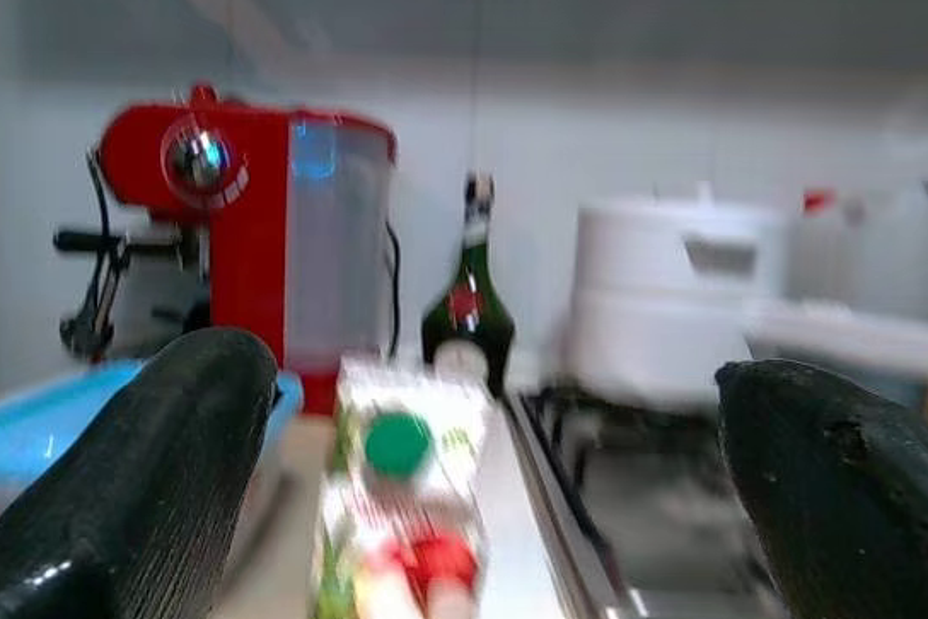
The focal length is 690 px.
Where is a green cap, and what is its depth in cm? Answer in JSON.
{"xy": [398, 437], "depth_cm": 29.6}
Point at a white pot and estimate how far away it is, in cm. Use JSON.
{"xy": [640, 244], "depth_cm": 59.5}
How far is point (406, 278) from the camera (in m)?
0.841
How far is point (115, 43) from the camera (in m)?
0.827
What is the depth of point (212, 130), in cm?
59.8
